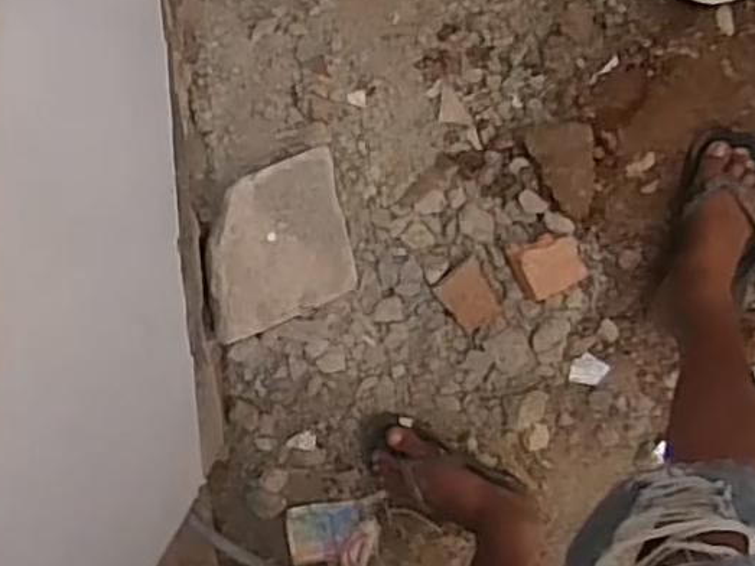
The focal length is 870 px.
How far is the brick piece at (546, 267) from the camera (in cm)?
115.3
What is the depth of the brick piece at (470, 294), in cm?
118.5
